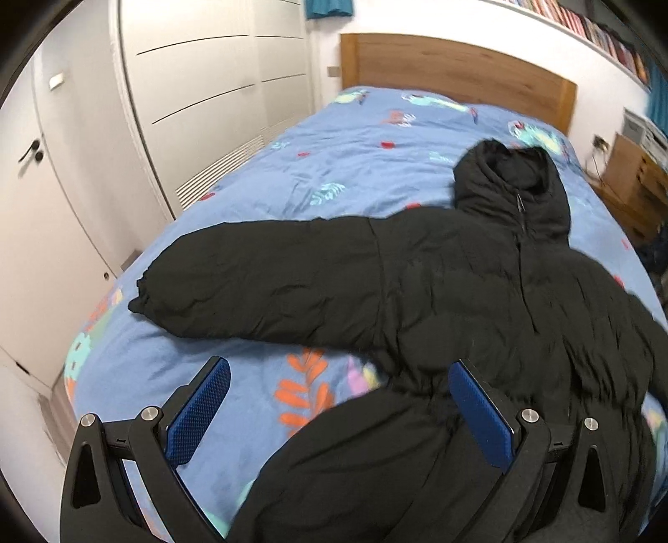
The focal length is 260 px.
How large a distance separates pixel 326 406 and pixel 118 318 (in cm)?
37.0

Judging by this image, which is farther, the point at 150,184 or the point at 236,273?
the point at 150,184

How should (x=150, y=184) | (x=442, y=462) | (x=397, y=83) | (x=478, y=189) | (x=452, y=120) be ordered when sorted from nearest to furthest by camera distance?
(x=442, y=462)
(x=478, y=189)
(x=150, y=184)
(x=452, y=120)
(x=397, y=83)

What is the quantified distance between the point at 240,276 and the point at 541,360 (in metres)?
0.371

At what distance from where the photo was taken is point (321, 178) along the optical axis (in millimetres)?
537

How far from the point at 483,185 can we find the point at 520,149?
0.752 feet

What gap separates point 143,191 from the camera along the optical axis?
0.712 metres

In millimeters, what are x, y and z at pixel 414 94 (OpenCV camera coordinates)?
(366, -884, 932)

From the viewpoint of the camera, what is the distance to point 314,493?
0.162 metres

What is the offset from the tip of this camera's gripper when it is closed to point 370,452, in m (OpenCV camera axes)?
(0.029, 0.111, 0.052)

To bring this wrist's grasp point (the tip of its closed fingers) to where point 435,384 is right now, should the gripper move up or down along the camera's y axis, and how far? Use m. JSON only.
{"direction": "down", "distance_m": 0.062}

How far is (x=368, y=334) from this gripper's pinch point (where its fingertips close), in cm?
14.2

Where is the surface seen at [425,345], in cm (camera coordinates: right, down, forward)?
(8.6, 6.1, 23.2)

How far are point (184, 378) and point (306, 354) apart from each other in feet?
0.557

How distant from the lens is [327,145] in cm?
67.2

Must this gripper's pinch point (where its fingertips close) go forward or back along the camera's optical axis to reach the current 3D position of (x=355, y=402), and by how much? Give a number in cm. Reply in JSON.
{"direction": "forward", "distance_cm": 8.5}

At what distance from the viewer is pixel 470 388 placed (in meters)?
0.082

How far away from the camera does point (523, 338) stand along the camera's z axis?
22.9 cm

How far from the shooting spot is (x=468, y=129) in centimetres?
81.3

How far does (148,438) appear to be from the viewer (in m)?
0.049

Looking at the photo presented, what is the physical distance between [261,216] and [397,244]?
0.238 meters

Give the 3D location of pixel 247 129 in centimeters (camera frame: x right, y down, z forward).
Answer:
(-42.8, -73.2, 102.2)

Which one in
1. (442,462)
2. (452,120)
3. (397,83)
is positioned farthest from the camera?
(397,83)

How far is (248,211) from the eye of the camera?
1.398 ft

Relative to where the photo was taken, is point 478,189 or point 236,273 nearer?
point 236,273

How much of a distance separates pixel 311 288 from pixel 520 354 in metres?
0.249
